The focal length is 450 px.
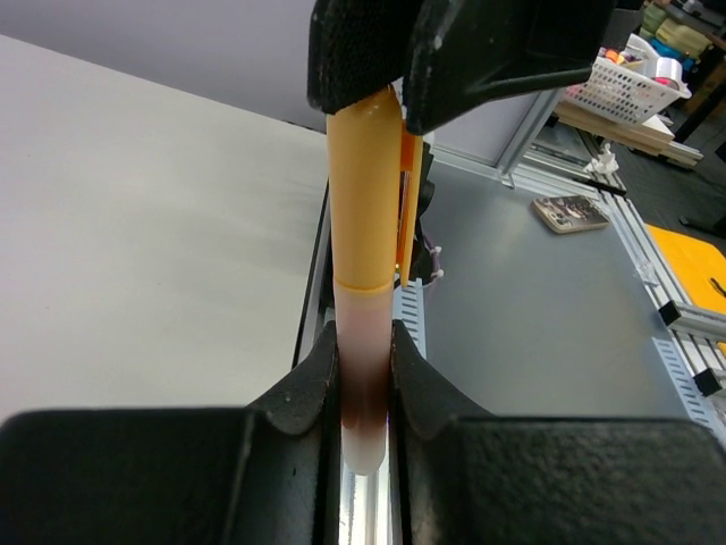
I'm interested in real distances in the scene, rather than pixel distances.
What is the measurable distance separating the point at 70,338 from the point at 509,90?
39.6cm

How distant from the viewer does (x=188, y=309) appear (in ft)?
1.350

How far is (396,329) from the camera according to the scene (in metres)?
0.134

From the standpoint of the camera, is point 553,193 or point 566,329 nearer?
point 566,329

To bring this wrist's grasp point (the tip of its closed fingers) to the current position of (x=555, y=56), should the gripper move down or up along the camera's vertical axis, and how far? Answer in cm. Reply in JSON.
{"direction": "up", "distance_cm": 6.8}

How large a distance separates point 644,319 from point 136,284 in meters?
0.645

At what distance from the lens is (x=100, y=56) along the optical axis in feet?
2.232

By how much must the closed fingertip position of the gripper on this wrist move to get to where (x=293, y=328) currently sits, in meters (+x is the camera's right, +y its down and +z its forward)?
(-0.072, 0.034, 0.284)

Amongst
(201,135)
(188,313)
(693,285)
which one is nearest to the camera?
(188,313)

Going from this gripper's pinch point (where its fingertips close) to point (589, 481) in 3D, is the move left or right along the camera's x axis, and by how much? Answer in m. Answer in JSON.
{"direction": "right", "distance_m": 0.017}

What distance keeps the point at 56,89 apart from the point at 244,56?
25.8cm

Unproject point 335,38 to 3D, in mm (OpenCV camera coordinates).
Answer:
(-5, -31, 59)

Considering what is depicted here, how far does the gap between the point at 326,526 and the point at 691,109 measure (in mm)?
4981

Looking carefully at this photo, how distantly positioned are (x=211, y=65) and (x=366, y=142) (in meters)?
0.725

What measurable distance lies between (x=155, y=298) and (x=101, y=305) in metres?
0.044

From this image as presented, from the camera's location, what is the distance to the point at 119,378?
35.0cm

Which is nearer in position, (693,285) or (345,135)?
(345,135)

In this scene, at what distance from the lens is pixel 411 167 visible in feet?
0.310

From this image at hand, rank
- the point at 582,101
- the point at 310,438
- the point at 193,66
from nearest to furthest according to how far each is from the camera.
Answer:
the point at 310,438
the point at 193,66
the point at 582,101

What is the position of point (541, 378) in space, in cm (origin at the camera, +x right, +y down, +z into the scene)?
(19.0, 11.5, 49.0)

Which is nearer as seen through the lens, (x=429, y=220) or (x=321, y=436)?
(x=321, y=436)

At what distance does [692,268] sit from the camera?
1.650m

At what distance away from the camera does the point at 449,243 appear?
60.3 centimetres

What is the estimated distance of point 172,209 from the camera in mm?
487

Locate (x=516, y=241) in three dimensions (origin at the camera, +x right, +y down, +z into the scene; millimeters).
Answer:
(217, -49, 653)

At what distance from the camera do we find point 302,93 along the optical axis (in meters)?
0.719

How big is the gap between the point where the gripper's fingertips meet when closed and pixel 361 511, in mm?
249
